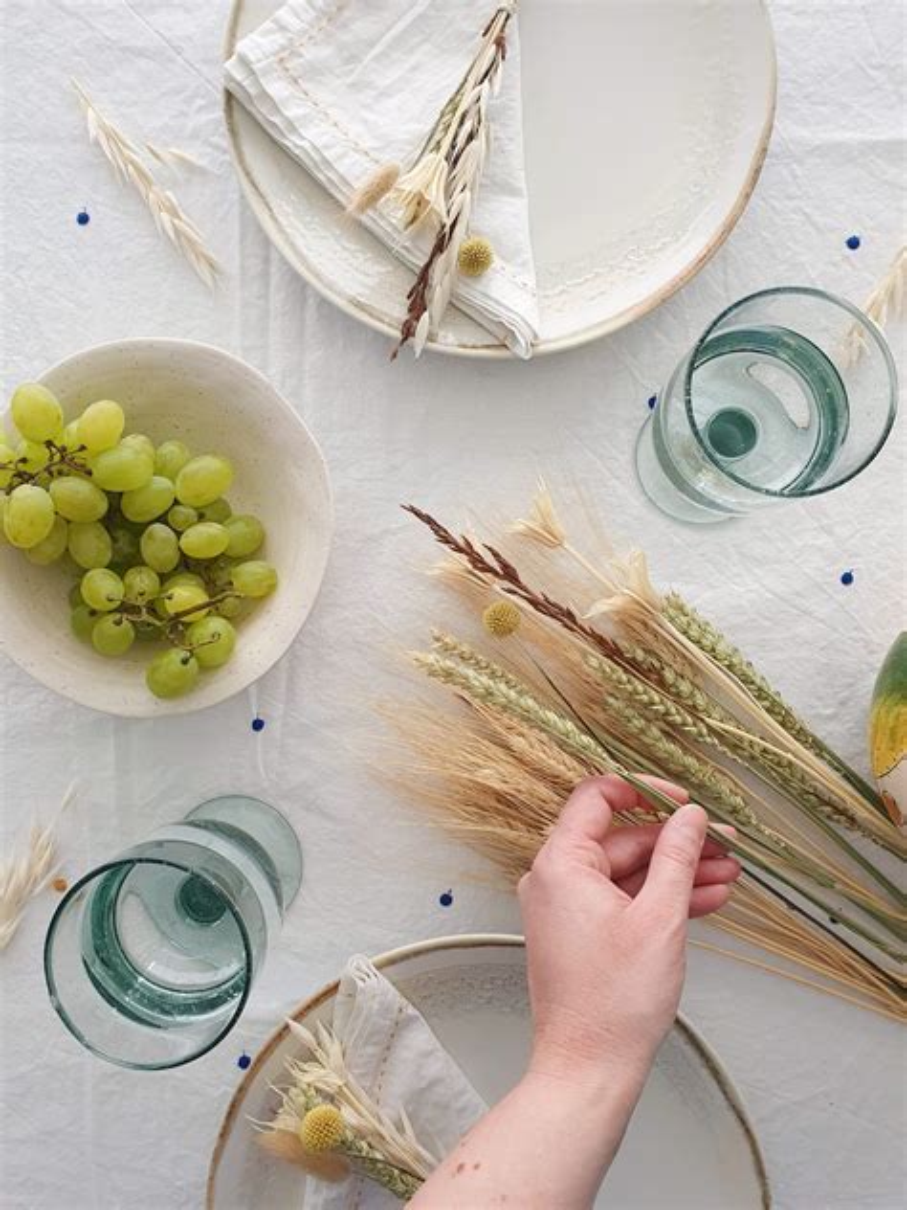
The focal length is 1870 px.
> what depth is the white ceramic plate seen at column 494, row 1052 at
~89.9 centimetres
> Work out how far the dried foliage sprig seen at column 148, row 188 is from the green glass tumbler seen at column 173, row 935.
~35.9 centimetres
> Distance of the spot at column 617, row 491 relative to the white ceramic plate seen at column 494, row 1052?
~27.9 centimetres
